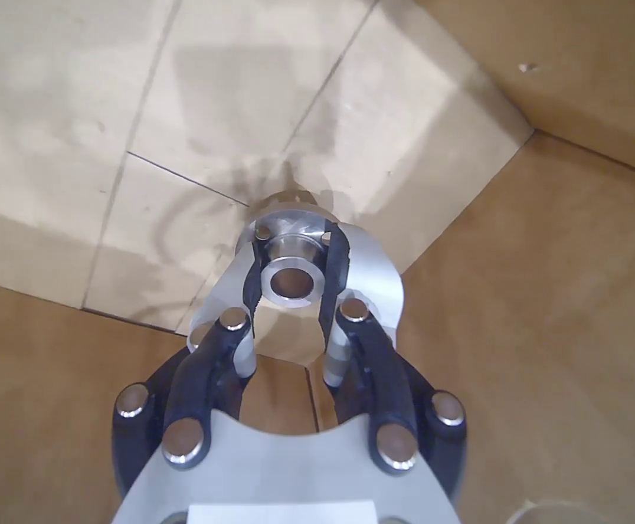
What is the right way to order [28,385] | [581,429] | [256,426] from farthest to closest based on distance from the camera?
[256,426], [28,385], [581,429]

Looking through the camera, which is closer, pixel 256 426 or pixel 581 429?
pixel 581 429

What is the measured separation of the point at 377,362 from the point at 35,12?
0.531 feet

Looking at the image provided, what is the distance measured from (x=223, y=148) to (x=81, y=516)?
17.1cm

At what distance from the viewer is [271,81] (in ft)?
0.363

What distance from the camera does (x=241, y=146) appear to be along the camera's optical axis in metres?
0.125

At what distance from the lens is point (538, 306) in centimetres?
12.6

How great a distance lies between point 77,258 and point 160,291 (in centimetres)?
4.8

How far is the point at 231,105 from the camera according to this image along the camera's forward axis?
113mm

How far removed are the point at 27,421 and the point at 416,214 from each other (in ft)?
0.729

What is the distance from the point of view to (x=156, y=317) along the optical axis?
7.07 inches

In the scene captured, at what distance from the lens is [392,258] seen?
185 millimetres

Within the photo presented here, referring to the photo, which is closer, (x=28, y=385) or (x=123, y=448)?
(x=123, y=448)

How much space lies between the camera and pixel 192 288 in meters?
0.171

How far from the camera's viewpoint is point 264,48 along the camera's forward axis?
0.103 metres

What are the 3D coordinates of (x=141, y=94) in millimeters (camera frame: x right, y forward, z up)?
(-71, 103, 67)

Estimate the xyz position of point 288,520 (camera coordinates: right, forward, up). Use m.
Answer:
(-0.005, 0.048, -0.045)
